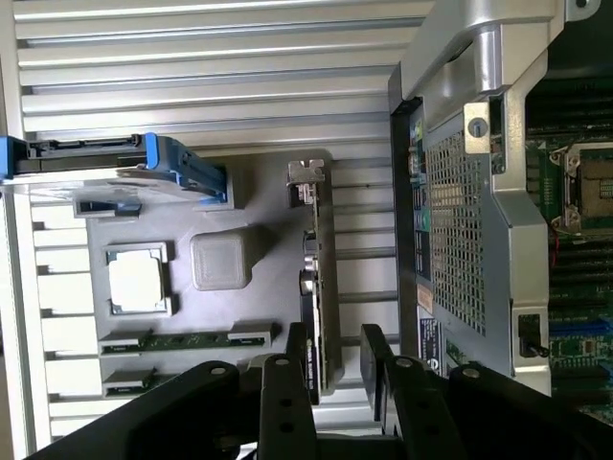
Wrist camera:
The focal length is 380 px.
From the viewpoint of this photo, the surface at 576,380 is 12.5 inches away.
From the viewpoint of this photo, the surface at 295,126 is 13.0 inches away.
From the viewpoint of this photo, the surface at 104,295 is 13.1 inches away.
From the viewpoint of this photo, the surface at 468,211 is 8.1 inches away.
From the viewpoint of this photo, the surface at 202,199 is 11.8 inches away.
From the viewpoint of this photo, the surface at 276,169 is 13.0 inches away.
The z-distance from the camera to the surface at 354,280 is 13.2 inches.
